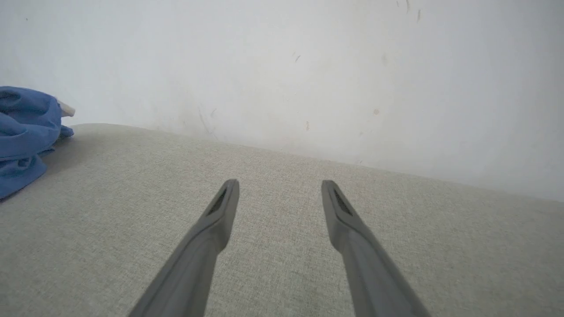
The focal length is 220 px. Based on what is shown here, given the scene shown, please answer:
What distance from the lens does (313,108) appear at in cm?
42.7

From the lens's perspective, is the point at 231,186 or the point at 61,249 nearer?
the point at 231,186

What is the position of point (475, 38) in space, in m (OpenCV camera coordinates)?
(0.273, -0.166, 0.290)

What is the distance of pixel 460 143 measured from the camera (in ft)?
1.212

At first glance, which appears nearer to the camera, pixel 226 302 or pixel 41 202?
pixel 226 302

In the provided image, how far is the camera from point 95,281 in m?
0.156

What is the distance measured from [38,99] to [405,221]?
47.1cm

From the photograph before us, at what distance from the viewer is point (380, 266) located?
0.204 feet

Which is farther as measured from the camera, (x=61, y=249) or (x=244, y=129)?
(x=244, y=129)

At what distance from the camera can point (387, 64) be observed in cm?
34.5

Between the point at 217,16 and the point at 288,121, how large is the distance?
23.6cm

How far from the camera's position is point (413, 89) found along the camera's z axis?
0.350 m

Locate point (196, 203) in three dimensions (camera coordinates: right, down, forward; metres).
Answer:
(-0.087, 0.048, 0.229)

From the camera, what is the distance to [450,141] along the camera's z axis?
1.224ft

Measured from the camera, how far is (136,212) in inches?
8.51

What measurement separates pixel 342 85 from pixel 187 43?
322 millimetres

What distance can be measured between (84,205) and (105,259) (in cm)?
9.1

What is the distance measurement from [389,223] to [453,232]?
59 mm

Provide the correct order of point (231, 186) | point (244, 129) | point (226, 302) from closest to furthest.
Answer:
point (231, 186) → point (226, 302) → point (244, 129)

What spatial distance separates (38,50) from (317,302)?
0.965 metres

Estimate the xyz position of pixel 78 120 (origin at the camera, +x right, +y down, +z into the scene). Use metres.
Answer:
(-0.689, -0.128, 0.727)

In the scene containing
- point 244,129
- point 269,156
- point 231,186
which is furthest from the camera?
point 244,129

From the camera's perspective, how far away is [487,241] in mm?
192
